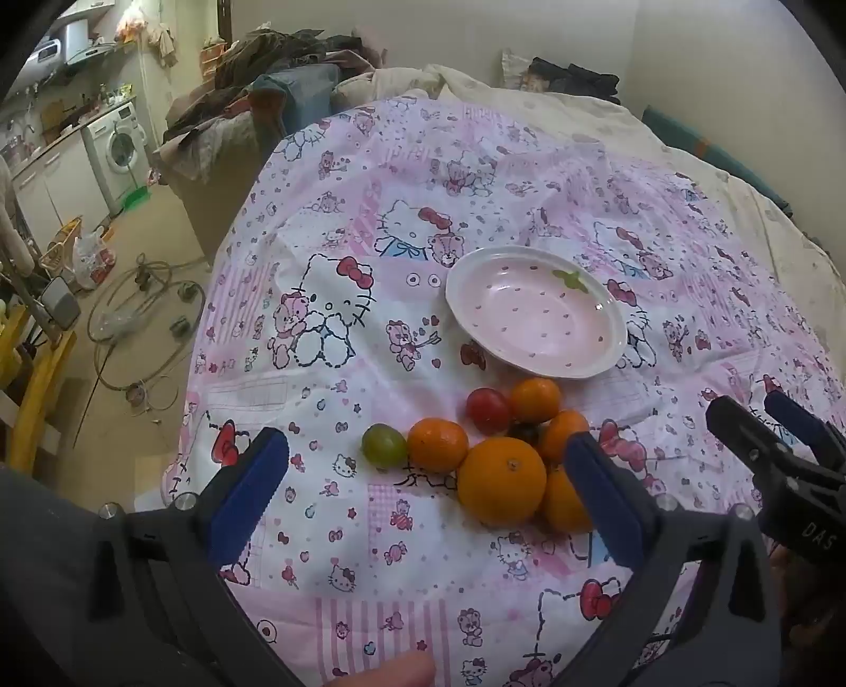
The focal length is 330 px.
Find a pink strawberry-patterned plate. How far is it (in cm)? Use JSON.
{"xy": [537, 323], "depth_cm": 33.3}
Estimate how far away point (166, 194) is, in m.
1.519
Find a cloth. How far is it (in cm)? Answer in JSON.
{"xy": [370, 582], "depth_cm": 16.1}
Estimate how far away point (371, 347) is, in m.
0.280
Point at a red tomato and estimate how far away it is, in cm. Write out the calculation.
Pixel: (488, 408)
Endpoints: (470, 420), (507, 401)
Apparent size = sqrt((507 - 470)**2 + (420 - 401)**2) = 42 px
Real size ~ 3.2 cm
Distance = focal length * real size / apparent size = 330 * 3.2 / 42 = 25.1 cm
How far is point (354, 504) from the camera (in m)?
0.192
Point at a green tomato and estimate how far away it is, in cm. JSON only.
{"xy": [384, 445], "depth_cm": 21.2}
